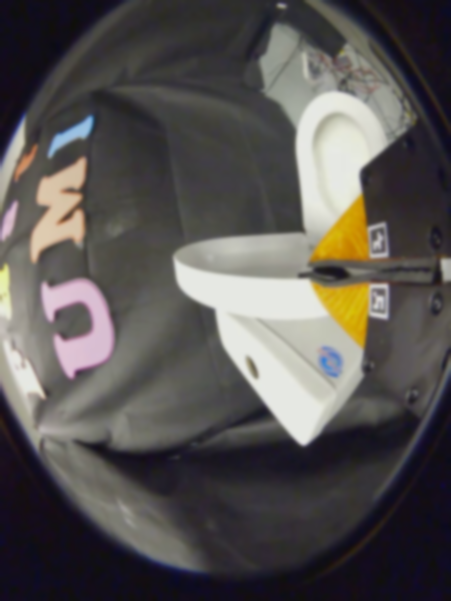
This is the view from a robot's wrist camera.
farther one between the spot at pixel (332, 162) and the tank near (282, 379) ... spot at pixel (332, 162)
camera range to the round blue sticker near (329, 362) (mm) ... 231
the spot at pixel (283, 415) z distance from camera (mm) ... 277
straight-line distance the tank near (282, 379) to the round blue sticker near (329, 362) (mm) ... 76
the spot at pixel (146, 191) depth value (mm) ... 552
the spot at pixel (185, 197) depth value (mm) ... 602
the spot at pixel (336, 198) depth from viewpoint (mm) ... 400
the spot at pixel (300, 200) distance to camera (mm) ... 754
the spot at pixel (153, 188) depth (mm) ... 560
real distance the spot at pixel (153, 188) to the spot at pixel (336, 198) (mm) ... 632
